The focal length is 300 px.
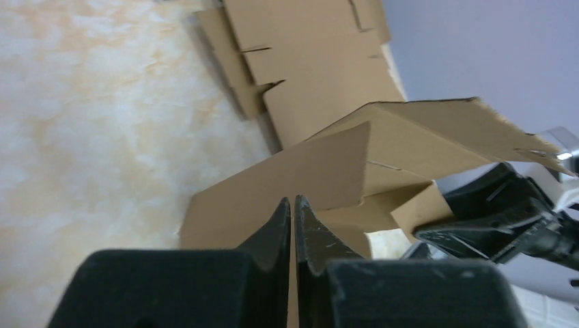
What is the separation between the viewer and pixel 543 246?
31.3cm

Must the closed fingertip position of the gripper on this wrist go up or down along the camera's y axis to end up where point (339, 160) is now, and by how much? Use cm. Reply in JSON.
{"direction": "up", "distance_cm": 2.2}

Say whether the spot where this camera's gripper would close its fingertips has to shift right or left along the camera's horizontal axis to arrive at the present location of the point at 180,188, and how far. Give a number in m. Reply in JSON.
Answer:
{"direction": "left", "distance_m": 0.160}

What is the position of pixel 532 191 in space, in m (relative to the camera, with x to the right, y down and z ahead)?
(0.249, 0.029, 0.305)

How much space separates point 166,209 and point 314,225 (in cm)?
35.1

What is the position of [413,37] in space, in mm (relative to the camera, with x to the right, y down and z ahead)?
(308, -326, 758)

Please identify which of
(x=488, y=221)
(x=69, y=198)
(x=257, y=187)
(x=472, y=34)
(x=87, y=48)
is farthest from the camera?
(x=472, y=34)

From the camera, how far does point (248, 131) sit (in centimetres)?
48.9

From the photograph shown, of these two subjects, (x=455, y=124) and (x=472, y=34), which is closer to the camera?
(x=455, y=124)

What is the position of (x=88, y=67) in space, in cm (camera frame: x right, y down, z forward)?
(-25.9, -12.1, 36.6)

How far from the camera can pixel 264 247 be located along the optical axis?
0.275 feet

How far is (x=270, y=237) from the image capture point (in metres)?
0.091

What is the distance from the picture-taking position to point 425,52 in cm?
75.2

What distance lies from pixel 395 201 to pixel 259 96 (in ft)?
0.908

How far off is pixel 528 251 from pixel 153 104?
1.610 feet

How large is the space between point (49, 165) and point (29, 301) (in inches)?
5.72

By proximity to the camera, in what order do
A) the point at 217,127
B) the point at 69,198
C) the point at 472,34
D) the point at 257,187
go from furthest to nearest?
the point at 472,34
the point at 217,127
the point at 69,198
the point at 257,187

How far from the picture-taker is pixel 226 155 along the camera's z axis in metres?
0.461

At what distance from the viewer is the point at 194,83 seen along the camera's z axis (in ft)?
1.459

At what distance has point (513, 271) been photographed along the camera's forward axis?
2.601 feet

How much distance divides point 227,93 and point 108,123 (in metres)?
0.176

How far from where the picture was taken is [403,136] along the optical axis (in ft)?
0.740

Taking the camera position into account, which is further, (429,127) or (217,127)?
(217,127)

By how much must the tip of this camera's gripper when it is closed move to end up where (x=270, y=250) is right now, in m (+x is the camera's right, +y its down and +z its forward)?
(-0.007, 0.005, -0.068)

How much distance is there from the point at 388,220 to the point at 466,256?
0.094m

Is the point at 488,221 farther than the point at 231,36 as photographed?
No

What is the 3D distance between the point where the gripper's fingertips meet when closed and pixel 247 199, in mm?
145
